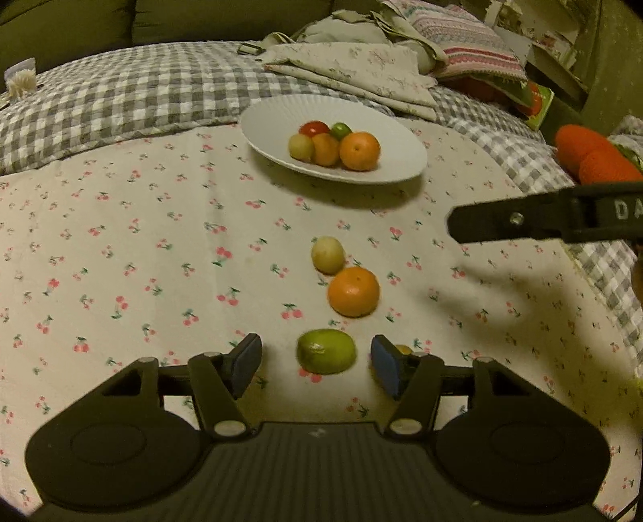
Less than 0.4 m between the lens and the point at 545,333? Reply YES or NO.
YES.
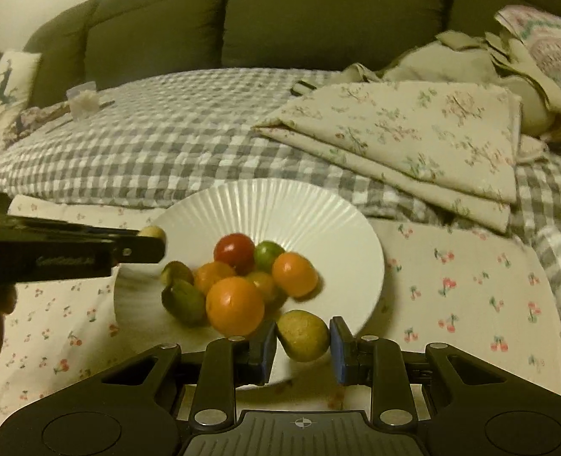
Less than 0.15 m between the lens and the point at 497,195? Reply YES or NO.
NO.
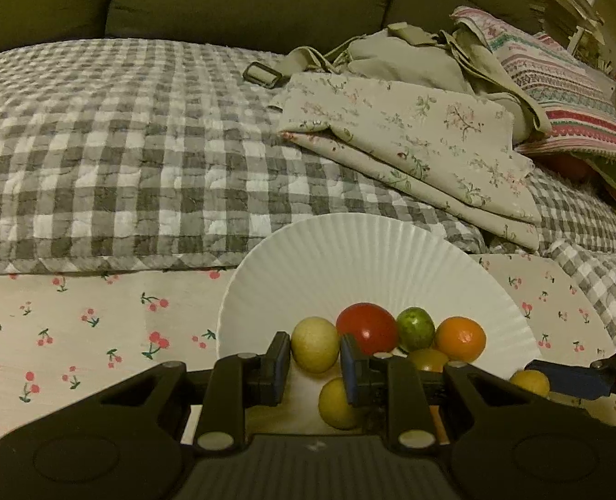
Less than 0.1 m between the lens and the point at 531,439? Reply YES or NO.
YES.
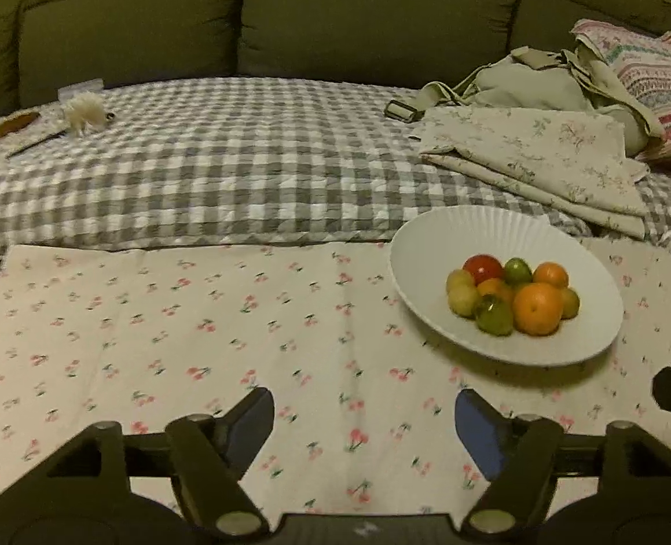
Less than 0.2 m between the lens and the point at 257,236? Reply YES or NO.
NO.
